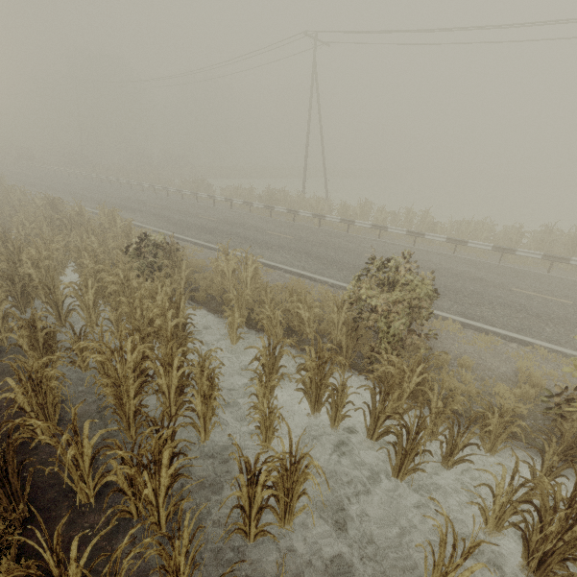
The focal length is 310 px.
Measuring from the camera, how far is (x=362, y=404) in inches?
267

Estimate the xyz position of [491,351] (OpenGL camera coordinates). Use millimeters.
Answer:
(5411, -1692, -8214)

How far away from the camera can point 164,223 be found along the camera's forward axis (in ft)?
60.3

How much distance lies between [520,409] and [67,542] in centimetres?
769

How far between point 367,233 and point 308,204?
17.3ft

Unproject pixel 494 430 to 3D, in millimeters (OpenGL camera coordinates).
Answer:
(3578, -2464, -5324)

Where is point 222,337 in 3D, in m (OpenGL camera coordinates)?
(-1.90, -1.40, -8.78)

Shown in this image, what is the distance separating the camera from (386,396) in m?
5.28

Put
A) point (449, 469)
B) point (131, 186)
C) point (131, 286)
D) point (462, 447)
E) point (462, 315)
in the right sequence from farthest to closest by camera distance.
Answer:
point (131, 186) → point (462, 315) → point (131, 286) → point (449, 469) → point (462, 447)

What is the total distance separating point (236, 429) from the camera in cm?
597

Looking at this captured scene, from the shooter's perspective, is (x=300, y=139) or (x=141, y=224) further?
(x=300, y=139)

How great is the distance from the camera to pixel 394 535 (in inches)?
176

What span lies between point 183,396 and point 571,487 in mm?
6856

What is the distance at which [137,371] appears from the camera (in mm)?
6158

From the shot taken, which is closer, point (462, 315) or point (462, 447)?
point (462, 447)

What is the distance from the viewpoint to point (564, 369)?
522 cm

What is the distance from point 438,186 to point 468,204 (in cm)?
2012

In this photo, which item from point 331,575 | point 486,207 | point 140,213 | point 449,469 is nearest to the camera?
point 331,575

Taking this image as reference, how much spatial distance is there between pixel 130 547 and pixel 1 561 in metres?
1.35

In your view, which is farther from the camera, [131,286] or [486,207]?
[486,207]

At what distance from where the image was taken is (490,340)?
8.58 metres
